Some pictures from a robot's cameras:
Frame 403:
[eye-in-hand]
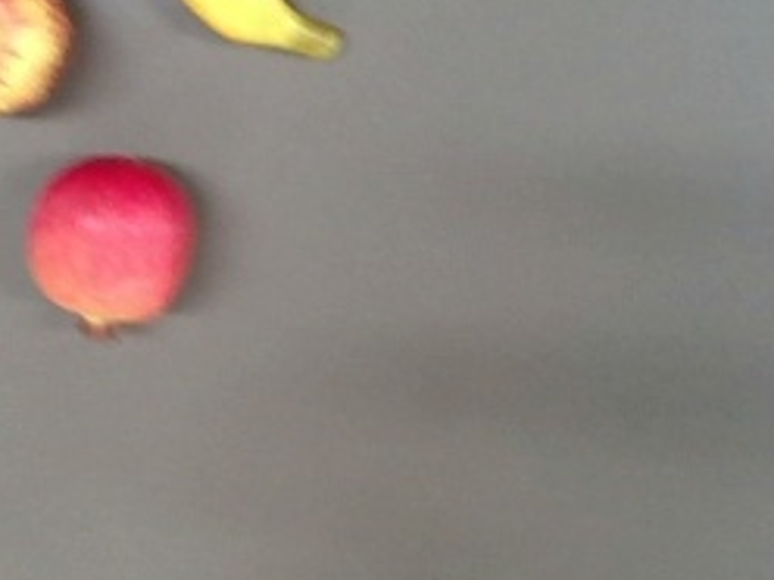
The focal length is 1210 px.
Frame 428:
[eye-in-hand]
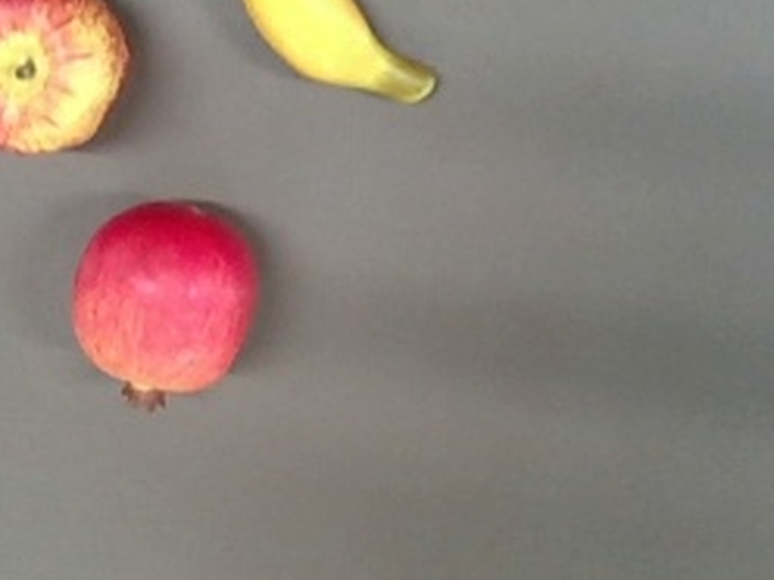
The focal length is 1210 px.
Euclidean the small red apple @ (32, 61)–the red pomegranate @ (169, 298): 10.6 cm
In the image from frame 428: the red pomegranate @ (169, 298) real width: 7.4 cm
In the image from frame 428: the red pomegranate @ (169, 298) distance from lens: 47.8 cm
